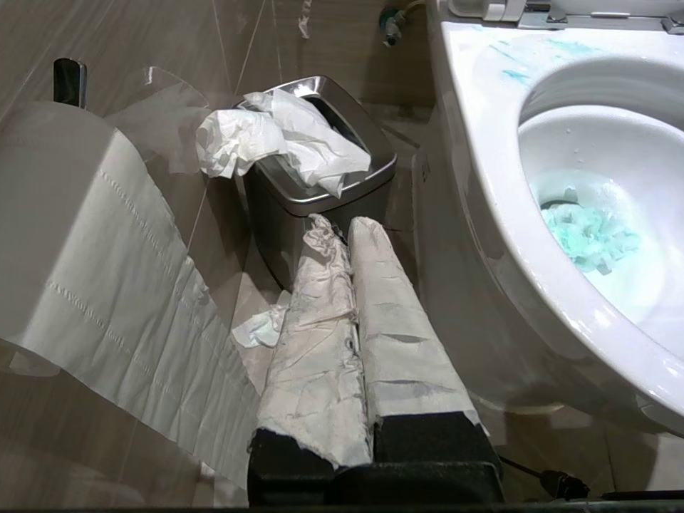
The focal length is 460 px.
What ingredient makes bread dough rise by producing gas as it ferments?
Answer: Yeast
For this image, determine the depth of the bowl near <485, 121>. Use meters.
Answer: 0.511 meters
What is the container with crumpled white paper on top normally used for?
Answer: It is used for holding rubbish until it is thrown out.
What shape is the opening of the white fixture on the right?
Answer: Rounded oval
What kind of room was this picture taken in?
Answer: A bathroom
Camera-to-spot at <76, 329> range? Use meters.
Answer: 0.175 meters
